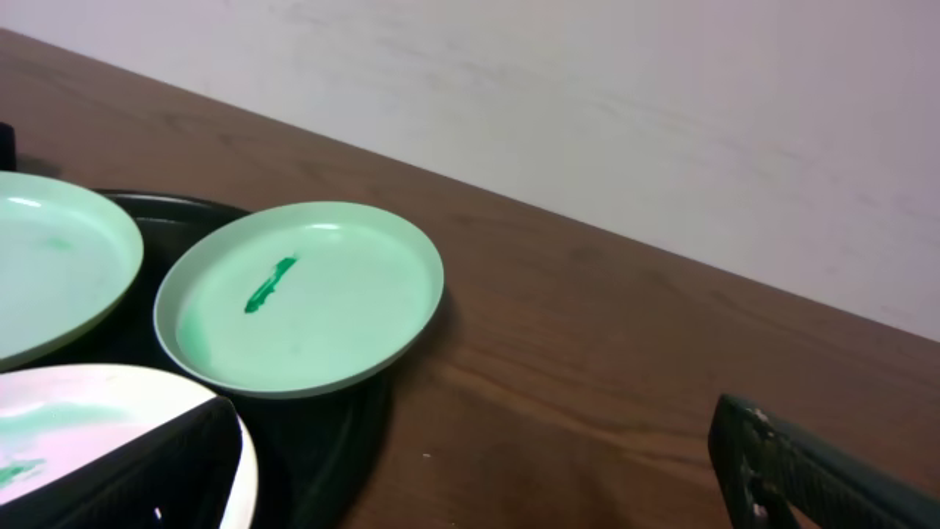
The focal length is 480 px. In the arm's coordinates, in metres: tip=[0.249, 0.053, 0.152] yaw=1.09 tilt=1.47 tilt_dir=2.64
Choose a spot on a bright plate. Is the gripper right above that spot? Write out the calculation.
Bright plate: pixel (77, 409)
Spot straight below the gripper: below the image
Offset right in the image ~ -0.171 m
Offset up in the image ~ 0.103 m
Image right, in the arm's axes = (cos(yaw), sin(yaw)) = (cos(1.09), sin(1.09)) = (0.462, 0.887)
Image up, in the arm's axes = (-sin(yaw), cos(yaw)) = (-0.887, 0.462)
Move = offset right * image right + offset up * image up = -0.171 * (0.462, 0.887) + 0.103 * (-0.887, 0.462) = (-0.170, -0.104) m
Target = tip + move = (0.249, 0.053) + (-0.170, -0.104) = (0.079, -0.051) m
Distance to move = sqrt((-0.170)**2 + (-0.104)**2) = 0.199 m
Lined up (within 0.02 m)? 0.199 >= 0.02, so no
